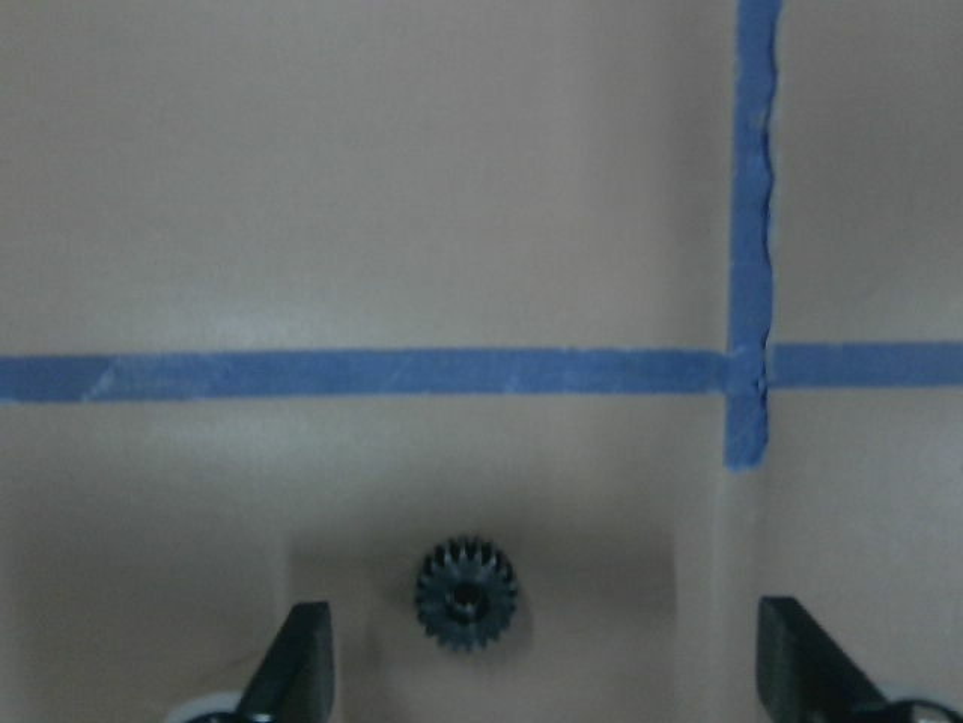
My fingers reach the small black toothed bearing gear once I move 1.6 cm to the left, 0.9 cm up and 0.9 cm back.
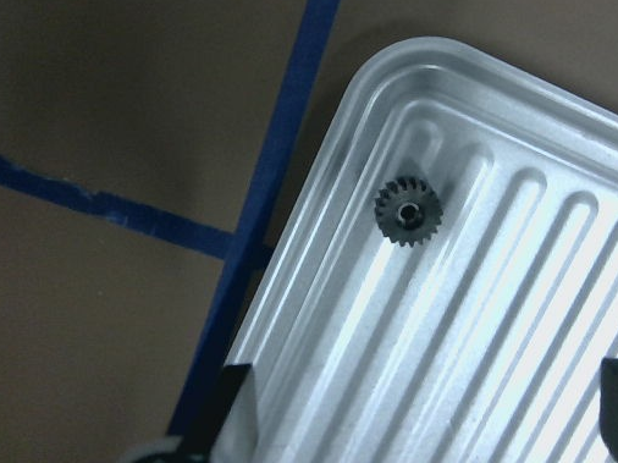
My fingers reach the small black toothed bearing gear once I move 0.3 cm to the left, 4.1 cm up and 3.3 cm forward.
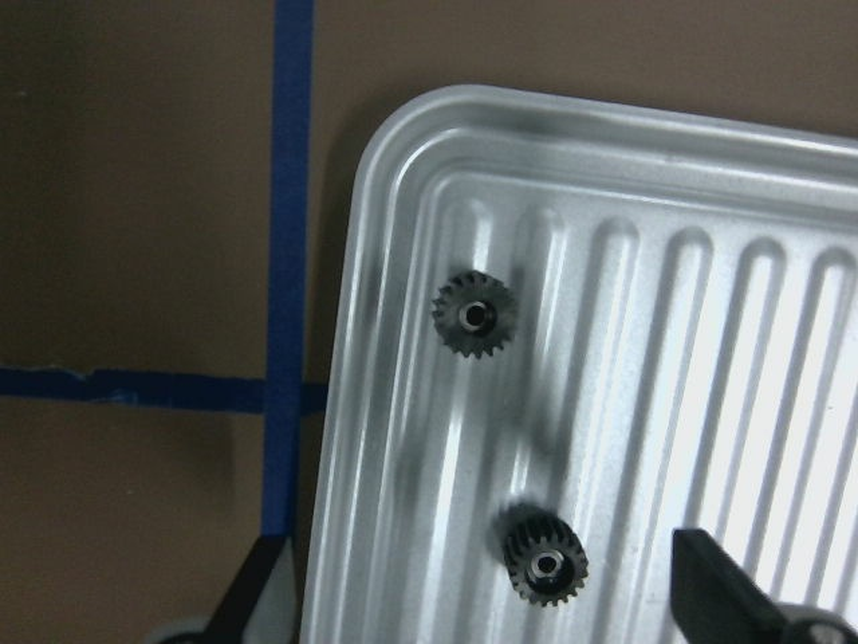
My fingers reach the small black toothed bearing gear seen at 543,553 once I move 2.0 cm to the right, 1.1 cm down and 1.8 cm forward.
